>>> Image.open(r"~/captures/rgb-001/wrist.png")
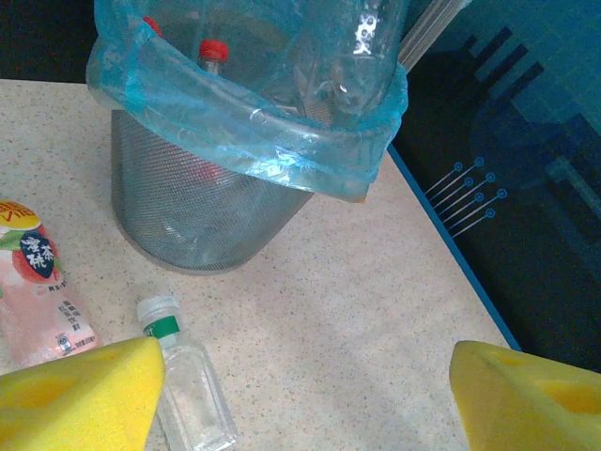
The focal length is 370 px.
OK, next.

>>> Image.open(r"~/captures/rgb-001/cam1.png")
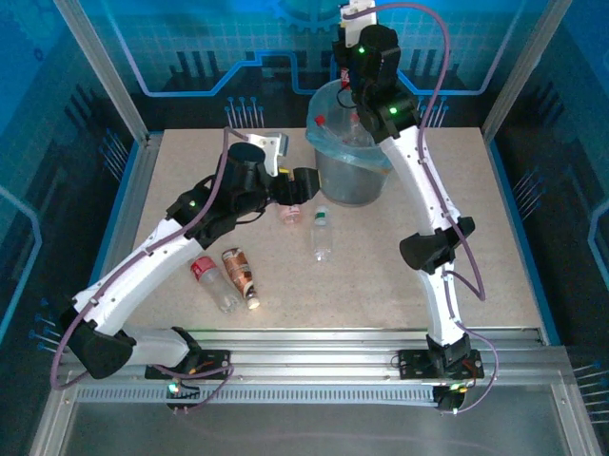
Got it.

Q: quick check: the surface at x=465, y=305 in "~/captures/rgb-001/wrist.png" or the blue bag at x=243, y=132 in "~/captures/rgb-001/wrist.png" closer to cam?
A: blue bag at x=243, y=132 in "~/captures/rgb-001/wrist.png"
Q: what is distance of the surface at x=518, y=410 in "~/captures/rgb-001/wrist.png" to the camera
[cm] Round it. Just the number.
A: 7
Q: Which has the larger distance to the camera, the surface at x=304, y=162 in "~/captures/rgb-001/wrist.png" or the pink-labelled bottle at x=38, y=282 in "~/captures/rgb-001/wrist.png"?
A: pink-labelled bottle at x=38, y=282 in "~/captures/rgb-001/wrist.png"
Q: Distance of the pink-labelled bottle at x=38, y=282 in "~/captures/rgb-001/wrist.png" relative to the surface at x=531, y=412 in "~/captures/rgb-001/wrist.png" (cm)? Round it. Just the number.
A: 38
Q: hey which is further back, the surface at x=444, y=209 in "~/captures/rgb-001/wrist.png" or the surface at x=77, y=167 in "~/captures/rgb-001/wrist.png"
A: surface at x=444, y=209 in "~/captures/rgb-001/wrist.png"
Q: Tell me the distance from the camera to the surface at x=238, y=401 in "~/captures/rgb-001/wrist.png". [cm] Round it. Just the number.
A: 40
